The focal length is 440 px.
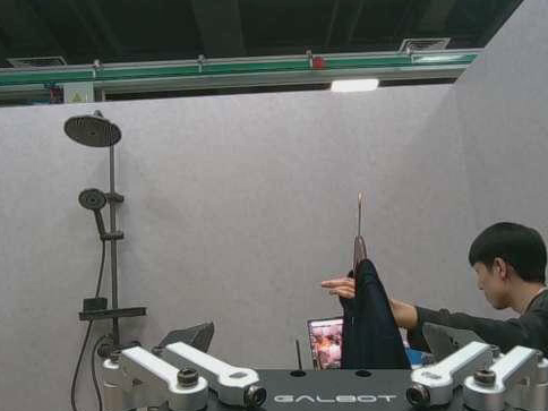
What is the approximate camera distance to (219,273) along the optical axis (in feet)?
7.22

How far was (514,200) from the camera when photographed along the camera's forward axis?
1917 millimetres

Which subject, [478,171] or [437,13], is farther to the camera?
[437,13]

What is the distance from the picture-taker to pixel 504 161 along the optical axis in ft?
6.51

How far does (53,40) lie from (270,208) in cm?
349.7

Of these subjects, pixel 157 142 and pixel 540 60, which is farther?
pixel 157 142

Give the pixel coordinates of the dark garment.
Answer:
[370,319]

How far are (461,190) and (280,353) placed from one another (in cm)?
127.5

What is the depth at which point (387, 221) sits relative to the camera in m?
2.28

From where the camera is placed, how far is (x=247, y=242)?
2238 mm

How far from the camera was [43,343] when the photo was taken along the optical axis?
2113 mm

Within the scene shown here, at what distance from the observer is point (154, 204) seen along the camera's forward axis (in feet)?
7.45

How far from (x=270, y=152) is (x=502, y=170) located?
1.14 meters

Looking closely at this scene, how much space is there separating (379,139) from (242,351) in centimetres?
130.6

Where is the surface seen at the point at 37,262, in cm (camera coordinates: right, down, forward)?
(-114.5, 27.7, 219.7)

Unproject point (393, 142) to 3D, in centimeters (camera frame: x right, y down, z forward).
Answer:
(64.5, -34.1, 237.3)

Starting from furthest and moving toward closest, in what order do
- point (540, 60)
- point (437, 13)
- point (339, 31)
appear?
point (339, 31) > point (437, 13) > point (540, 60)

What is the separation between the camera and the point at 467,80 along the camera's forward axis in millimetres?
2269
